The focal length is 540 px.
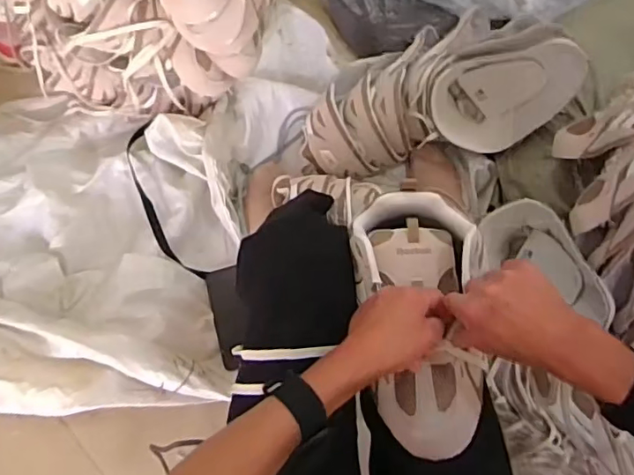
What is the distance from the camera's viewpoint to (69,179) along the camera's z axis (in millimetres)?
949

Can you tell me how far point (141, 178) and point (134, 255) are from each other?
14.5 cm

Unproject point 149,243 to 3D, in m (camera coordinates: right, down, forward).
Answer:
(-0.264, 0.010, 0.882)

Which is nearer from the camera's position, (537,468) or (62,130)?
(537,468)

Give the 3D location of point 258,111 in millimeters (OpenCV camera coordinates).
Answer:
(-102, -224, 973)

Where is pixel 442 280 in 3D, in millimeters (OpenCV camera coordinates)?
(120, 41, 510)

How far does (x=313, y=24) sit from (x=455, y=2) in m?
0.270

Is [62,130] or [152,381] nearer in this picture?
[152,381]

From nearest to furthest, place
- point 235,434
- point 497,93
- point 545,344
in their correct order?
point 235,434, point 545,344, point 497,93

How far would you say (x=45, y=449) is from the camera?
84.0cm

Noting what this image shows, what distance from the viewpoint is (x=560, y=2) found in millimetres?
921

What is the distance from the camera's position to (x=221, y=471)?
34.0 cm

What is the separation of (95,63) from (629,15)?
2.902 feet

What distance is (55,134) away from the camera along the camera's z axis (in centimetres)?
97.8

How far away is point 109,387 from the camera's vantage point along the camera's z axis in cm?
75.9

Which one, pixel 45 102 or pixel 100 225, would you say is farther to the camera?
pixel 45 102

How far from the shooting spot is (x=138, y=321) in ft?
2.671

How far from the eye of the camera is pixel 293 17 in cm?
103.8

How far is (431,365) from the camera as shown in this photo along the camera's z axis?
48.0 cm

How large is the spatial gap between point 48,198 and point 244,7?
17.64 inches

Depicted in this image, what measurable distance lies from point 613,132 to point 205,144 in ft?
2.020

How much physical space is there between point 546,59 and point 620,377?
21.00 inches

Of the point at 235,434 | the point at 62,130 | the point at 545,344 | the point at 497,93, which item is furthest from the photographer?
the point at 62,130
